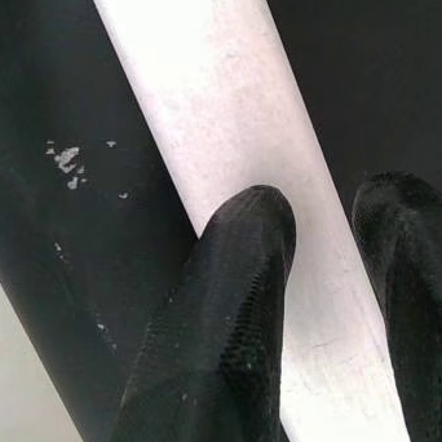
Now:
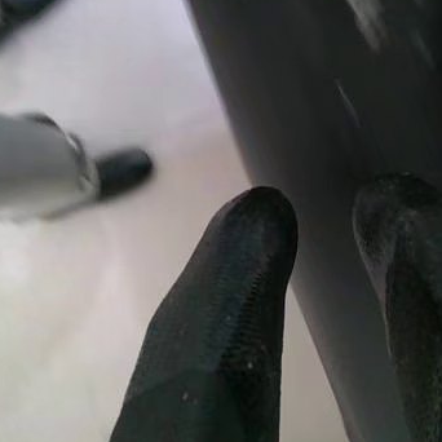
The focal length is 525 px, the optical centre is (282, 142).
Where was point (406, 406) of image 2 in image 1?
on the gripper
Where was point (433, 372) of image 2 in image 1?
on the gripper
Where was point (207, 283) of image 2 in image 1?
on the gripper
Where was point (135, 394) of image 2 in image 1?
on the gripper
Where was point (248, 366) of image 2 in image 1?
on the gripper
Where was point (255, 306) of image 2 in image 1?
on the gripper
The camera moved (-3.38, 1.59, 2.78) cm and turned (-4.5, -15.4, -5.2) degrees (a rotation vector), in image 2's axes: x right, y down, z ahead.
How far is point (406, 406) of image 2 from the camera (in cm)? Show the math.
Same point in image 1: it moves with the camera, so can't triangulate
Estimated depth ≈ 7.0 cm
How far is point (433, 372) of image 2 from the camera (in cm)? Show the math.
Same point in image 1: it moves with the camera, so can't triangulate
Estimated depth ≈ 6.1 cm
